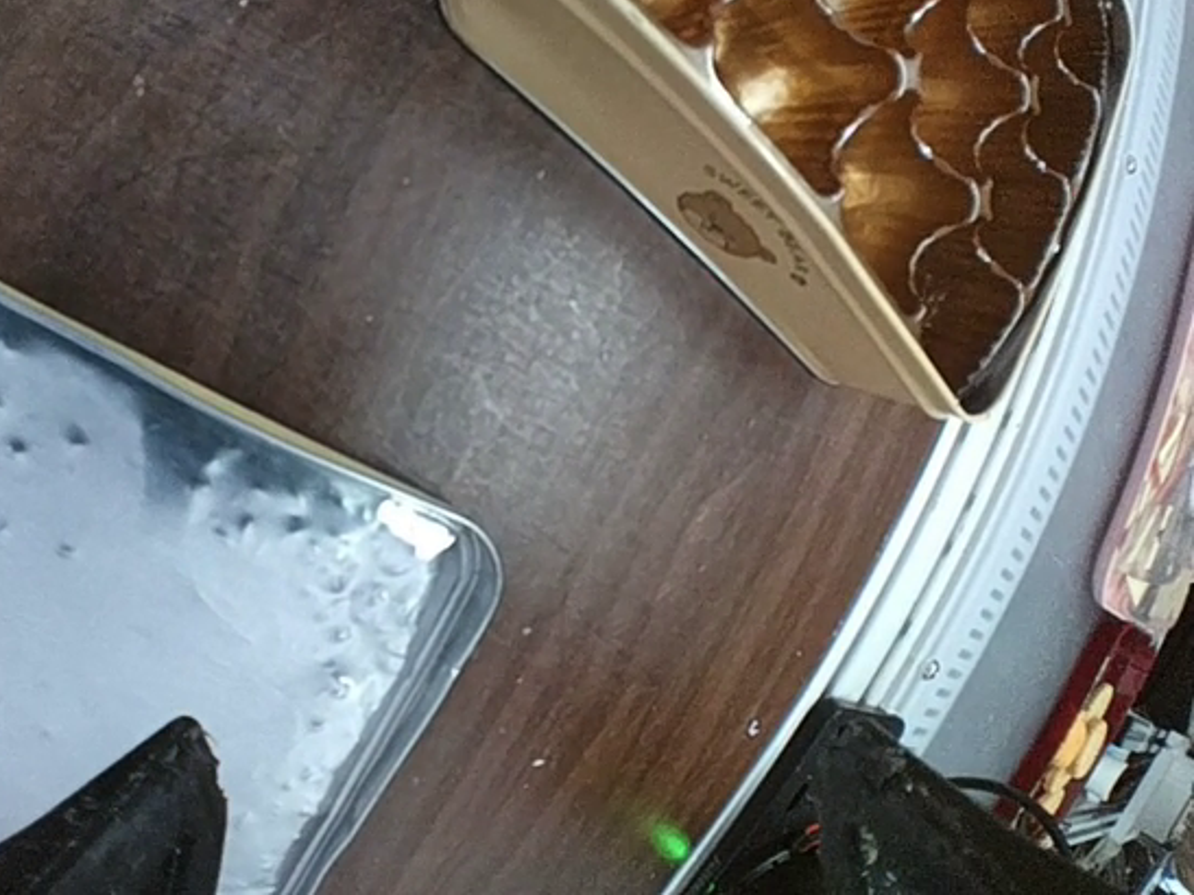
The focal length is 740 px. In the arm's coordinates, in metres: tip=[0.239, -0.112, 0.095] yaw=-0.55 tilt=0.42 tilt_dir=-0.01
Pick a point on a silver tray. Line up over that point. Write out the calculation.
Silver tray: pixel (62, 551)
Going straight down, the gripper lands at: (392, 539)
Error right in the picture ≈ -0.079 m
Error up in the picture ≈ 0.005 m
Picture right, in the arm's axes = (cos(yaw), sin(yaw)) = (cos(-0.55), sin(-0.55)) = (0.853, -0.523)
Picture up, in the arm's axes = (-sin(yaw), cos(yaw)) = (0.523, 0.853)
Move = error right × picture right + error up × picture up = -0.079 × (0.853, -0.523) + 0.005 × (0.523, 0.853) = (-0.065, 0.046) m
Goal = tip + move = (0.239, -0.112) + (-0.065, 0.046) = (0.174, -0.066) m
Distance to move = √((-0.065)² + 0.046²) = 0.080 m
Already lined up (within 0.02 m)? 0.080 ≥ 0.02, so no
